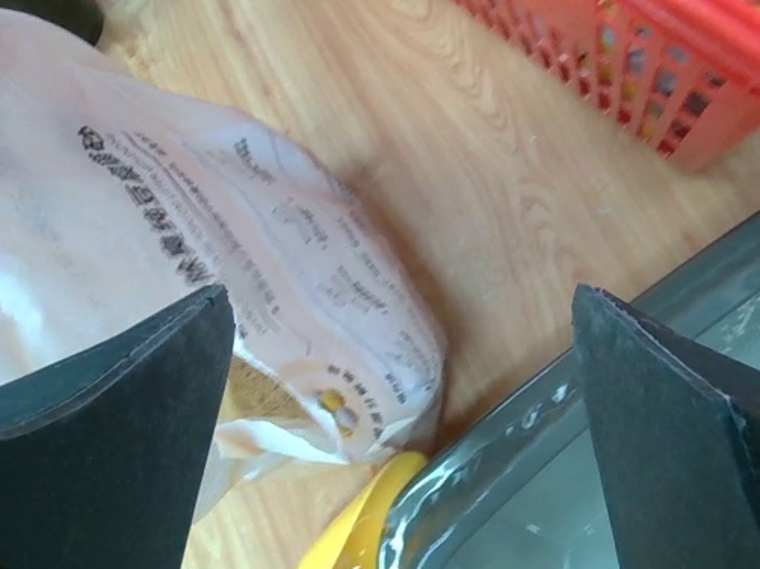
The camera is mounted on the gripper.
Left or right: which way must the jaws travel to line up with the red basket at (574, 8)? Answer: Right.
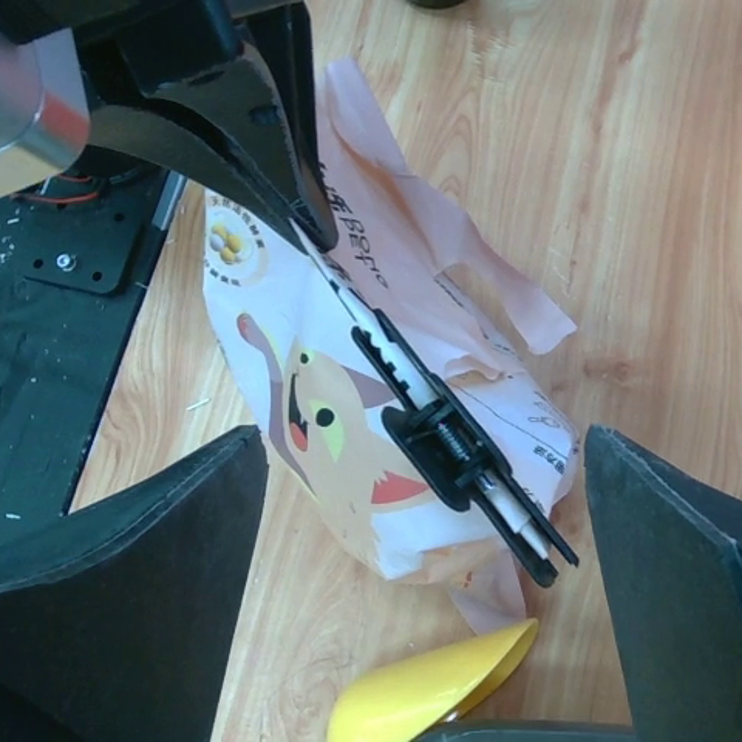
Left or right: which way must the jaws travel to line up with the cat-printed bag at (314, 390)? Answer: Left.
